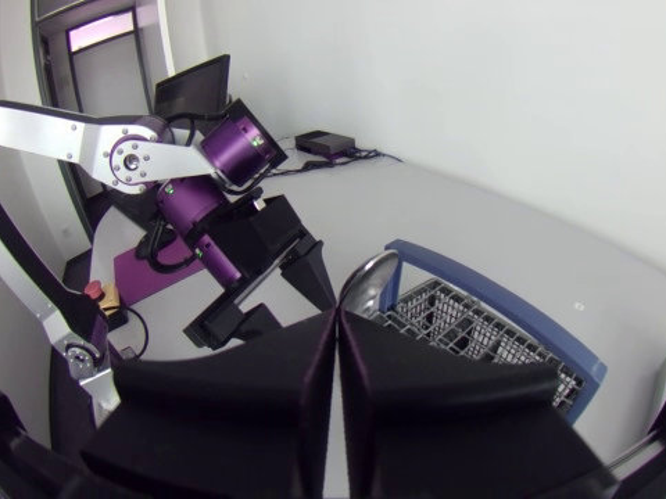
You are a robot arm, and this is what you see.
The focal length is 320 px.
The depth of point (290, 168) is 105.2 cm.
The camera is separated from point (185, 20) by 225.5 cm.
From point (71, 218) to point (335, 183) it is 252.4 cm.
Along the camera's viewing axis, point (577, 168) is 53.8 cm out.
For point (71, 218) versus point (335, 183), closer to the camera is point (335, 183).
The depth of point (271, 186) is 95.0 cm.
